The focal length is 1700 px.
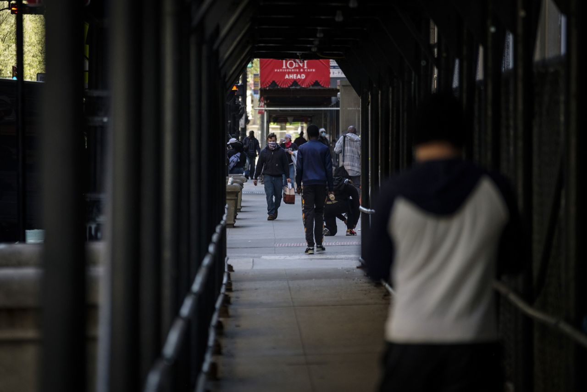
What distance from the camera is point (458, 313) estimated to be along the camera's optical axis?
5766 mm

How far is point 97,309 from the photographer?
7664 millimetres

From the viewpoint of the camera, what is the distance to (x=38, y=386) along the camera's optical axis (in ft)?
11.8

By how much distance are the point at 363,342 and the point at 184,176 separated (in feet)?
14.6

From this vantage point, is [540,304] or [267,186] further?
[267,186]

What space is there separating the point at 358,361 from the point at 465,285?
668cm

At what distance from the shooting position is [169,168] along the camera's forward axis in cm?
819

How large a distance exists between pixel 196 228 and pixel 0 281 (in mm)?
3647

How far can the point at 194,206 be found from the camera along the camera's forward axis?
10969mm

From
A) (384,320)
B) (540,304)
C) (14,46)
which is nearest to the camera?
(540,304)

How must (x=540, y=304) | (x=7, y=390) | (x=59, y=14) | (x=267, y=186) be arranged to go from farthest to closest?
(x=267, y=186)
(x=540, y=304)
(x=7, y=390)
(x=59, y=14)

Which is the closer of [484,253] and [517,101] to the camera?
[484,253]

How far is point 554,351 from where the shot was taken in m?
8.41

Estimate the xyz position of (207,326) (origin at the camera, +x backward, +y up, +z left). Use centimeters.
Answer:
(-1226, -94, 62)

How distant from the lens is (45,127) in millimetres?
3523

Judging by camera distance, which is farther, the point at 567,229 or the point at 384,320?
the point at 384,320

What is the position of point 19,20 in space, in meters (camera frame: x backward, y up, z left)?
(-16.83, 1.73, 2.71)

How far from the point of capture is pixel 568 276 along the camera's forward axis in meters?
7.38

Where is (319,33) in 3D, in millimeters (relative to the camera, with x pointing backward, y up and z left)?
(-18797, 1788, -291)

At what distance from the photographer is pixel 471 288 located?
5.78 m

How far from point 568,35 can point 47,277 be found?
4311 millimetres

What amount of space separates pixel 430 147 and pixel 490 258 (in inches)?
17.5

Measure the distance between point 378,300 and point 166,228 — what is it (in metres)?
9.51
